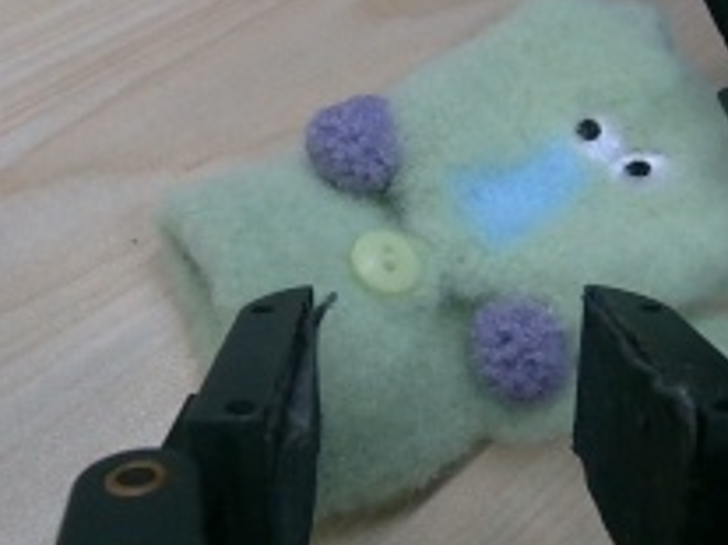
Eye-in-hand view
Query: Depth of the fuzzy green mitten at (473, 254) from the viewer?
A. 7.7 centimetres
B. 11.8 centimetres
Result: B
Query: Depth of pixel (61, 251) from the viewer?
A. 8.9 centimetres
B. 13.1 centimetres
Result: B
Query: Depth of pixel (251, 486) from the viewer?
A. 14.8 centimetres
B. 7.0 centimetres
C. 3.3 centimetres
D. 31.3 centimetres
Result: B
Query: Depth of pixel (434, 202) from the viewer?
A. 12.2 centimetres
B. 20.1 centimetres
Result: A
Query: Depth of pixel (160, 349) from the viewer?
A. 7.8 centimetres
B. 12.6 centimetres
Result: B
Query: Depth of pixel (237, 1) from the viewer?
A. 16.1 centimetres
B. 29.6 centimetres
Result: A
